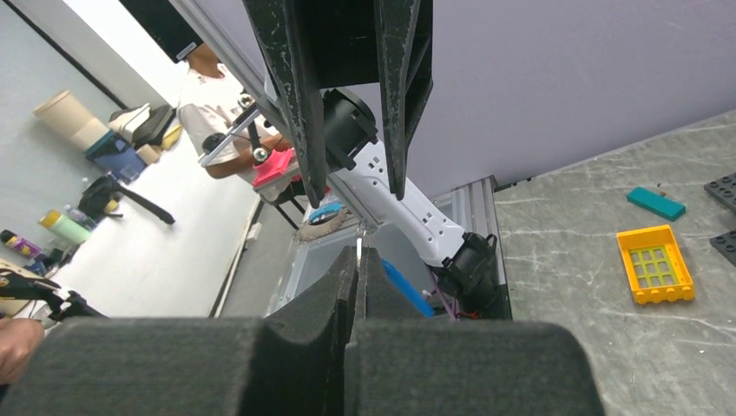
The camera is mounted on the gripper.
Can you see whether point (290, 230) or point (330, 314) is farther from the camera? Format: JSON
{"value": "point (290, 230)"}
point (77, 299) or point (171, 212) nearer to camera
Format: JSON
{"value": "point (77, 299)"}
What distance is point (138, 182) from the camera at (centimeters)? No need to be exact. Format: JSON
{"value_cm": 244}
